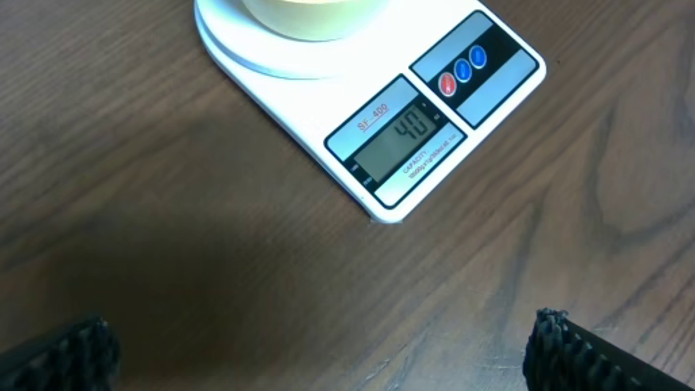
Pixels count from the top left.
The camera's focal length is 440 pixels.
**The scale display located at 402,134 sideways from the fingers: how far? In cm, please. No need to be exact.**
Right: 4cm.

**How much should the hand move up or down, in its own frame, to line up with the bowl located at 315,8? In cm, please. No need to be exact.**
Up: 6cm.

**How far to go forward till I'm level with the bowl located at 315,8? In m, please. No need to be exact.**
0.16m.

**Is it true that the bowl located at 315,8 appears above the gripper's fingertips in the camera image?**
Yes.

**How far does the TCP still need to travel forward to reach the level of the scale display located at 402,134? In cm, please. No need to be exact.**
17cm.

